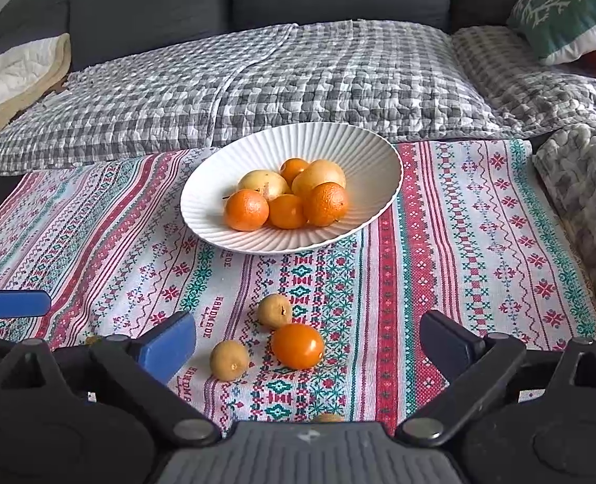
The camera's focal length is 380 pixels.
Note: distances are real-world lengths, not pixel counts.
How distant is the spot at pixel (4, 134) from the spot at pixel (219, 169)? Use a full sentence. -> Taking depth into account, the spot at pixel (219, 169) and the spot at pixel (4, 134) are 26.5 in apart.
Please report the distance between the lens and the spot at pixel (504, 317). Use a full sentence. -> Along the camera's viewing axis, the spot at pixel (504, 317) is 9.7 in out.
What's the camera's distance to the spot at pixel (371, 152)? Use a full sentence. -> From where the picture was taken, the spot at pixel (371, 152) is about 14.8 in away.
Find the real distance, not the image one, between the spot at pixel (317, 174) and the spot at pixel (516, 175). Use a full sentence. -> From the spot at pixel (317, 174) to the spot at pixel (516, 175) it is 8.3 in.
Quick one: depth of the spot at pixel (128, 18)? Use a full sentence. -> Measured from the camera, the spot at pixel (128, 18) is 35.9 in away.
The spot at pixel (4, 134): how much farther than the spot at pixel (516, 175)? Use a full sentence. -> With the spot at pixel (516, 175) set to zero depth, the spot at pixel (4, 134) sits at 12.9 in.
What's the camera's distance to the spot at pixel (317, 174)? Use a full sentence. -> The range from the camera to the spot at pixel (317, 174) is 13.4 in.
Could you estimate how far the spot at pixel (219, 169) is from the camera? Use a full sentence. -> Relative to the camera, the spot at pixel (219, 169) sits at a depth of 16.0 in.
